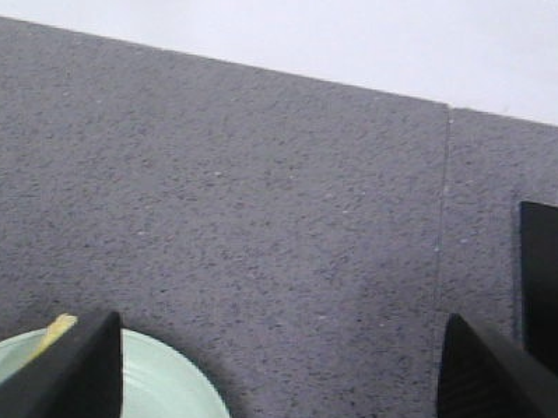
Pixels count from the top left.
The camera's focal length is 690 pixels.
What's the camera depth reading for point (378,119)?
59.4 cm
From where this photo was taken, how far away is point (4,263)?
47.8 cm
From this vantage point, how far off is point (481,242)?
51.2 cm
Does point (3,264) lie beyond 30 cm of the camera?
yes
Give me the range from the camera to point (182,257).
48.8 cm
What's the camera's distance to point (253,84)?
61.7 cm
